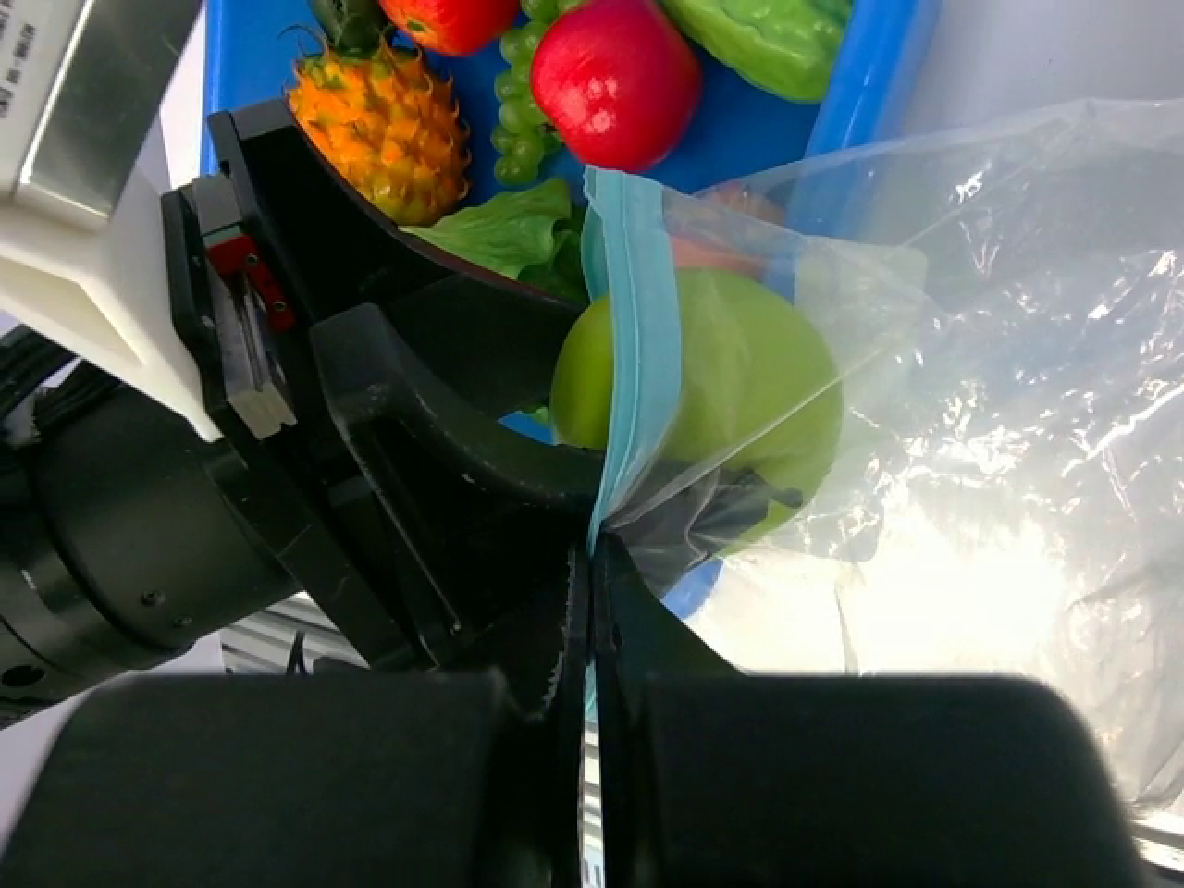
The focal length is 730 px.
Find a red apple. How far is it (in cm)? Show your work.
Location: (615, 73)
Edge pixels: (555, 128), (682, 38)
Apparent size = √((682 - 555)² + (128 - 38)²) = 156 px
Actual size ≈ 6.9 cm
Depth = focal length × actual size / apparent size = 730 × 6.9 / 156 = 32.3 cm
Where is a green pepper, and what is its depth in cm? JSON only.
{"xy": [779, 45], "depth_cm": 29.5}
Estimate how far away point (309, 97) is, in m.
0.39
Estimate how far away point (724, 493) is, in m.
0.17
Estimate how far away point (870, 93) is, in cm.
20.9
